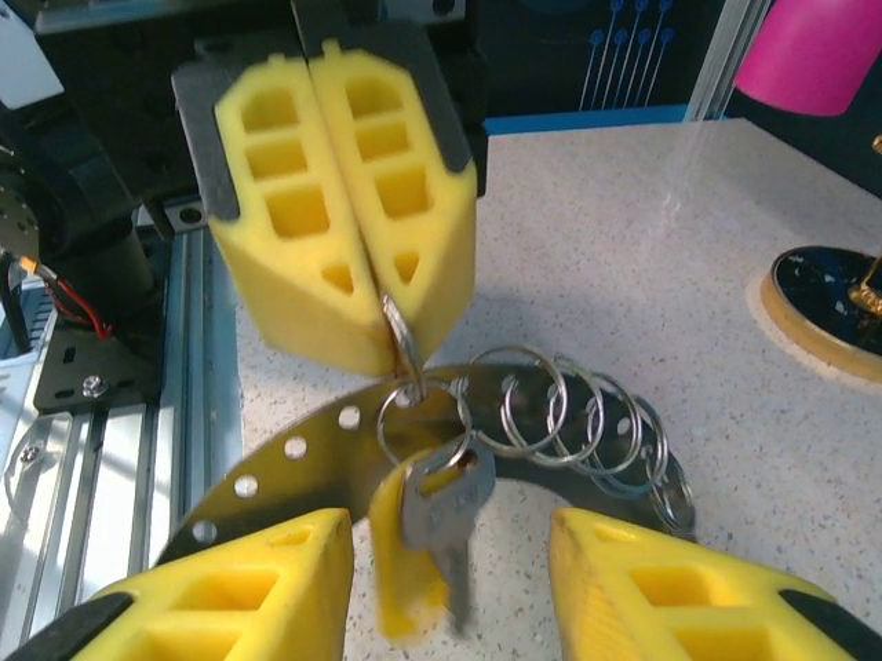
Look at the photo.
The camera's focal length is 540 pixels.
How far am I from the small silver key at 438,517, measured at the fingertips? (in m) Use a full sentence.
The gap between the jaw tips and the small silver key at 438,517 is about 0.007 m.
